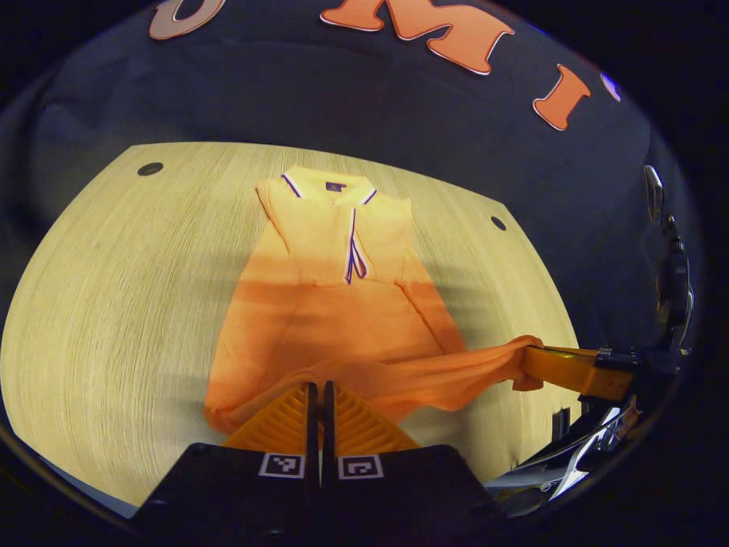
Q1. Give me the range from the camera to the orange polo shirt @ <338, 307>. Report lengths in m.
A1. 0.307

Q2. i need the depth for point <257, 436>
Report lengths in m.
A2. 0.078

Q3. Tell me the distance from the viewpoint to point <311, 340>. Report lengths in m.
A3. 0.266

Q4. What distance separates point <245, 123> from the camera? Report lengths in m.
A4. 0.450

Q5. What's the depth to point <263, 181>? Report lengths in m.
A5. 0.426

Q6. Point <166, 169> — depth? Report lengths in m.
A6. 0.378

